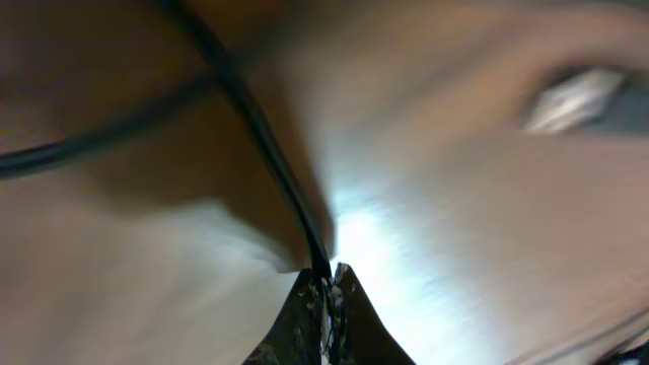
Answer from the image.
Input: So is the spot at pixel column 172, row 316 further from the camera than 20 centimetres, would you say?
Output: No
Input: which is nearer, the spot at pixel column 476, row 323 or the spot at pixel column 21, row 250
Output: The spot at pixel column 21, row 250
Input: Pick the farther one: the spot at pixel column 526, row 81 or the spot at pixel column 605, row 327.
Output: The spot at pixel column 605, row 327
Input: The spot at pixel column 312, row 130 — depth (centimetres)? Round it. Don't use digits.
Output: Eight centimetres
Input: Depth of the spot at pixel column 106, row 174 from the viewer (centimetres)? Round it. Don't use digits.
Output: Eight centimetres
